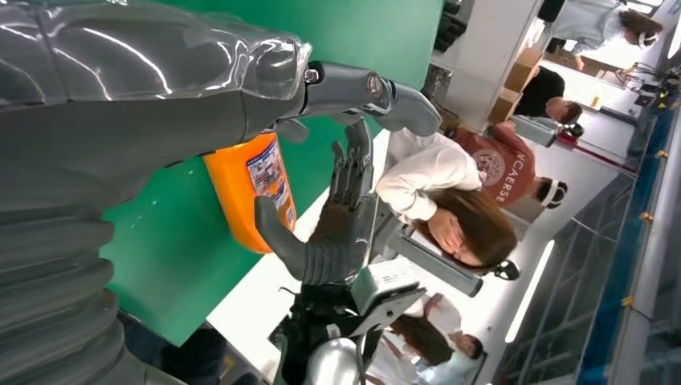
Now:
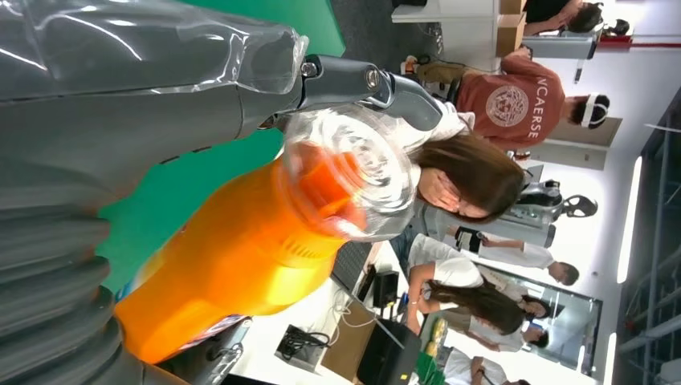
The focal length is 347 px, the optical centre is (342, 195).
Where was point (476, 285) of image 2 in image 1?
[418, 315]
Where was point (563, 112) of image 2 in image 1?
[530, 187]
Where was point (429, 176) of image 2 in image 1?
[442, 216]
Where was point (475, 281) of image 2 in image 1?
[418, 311]
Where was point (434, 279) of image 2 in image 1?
hidden
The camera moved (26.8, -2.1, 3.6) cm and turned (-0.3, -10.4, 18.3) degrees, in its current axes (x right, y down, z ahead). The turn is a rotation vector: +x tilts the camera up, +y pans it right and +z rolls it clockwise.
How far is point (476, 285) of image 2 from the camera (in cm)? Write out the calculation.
In image 1: (418, 315)
Lens distortion: small
Corrected for the turn = (418, 315) rotated by (0.3, 10.4, -18.3) degrees = (523, 279)
Disparity in x = 523 - 476 = 47 px
Pixels from centre = 523 - 342 = 181 px
Depth = (focal length × move right - pixels from centre × move ahead) / disparity = (347 × 26.8 - 181 × 3.6) / 47 = (9299.6 - 651.6) / 47 = 8648 / 47 = 184.0 cm
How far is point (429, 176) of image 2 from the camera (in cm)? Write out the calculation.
In image 1: (442, 216)
Lens distortion: small
Corrected for the turn = (442, 216) rotated by (0.3, 10.4, -18.3) degrees = (515, 170)
Disparity in x = 515 - 429 = 86 px
Pixels from centre = 515 - 342 = 173 px
Depth = (focal length × move right - pixels from centre × move ahead) / disparity = (347 × 26.8 - 173 × 3.6) / 86 = (9299.6 - 622.8) / 86 = 8676.8 / 86 = 100.9 cm
